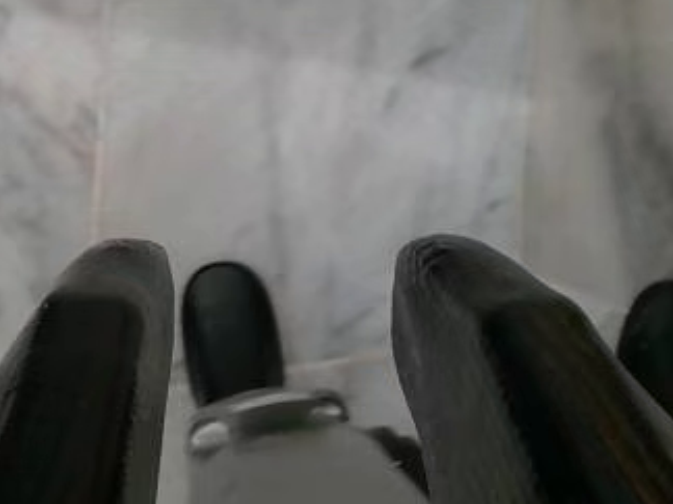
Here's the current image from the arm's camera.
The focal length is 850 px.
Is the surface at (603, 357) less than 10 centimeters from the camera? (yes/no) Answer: Yes
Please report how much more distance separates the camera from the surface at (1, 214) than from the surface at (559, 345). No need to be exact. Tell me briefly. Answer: The surface at (1, 214) is 56 centimeters farther back.
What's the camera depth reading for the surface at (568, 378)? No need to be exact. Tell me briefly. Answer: 7 centimeters from the camera.
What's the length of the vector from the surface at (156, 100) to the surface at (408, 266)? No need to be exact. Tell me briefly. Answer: Approximately 57 centimeters.
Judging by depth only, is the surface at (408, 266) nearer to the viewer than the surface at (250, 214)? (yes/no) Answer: Yes
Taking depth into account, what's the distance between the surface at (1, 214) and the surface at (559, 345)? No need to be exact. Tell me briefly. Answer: About 62 centimeters, straight-line.
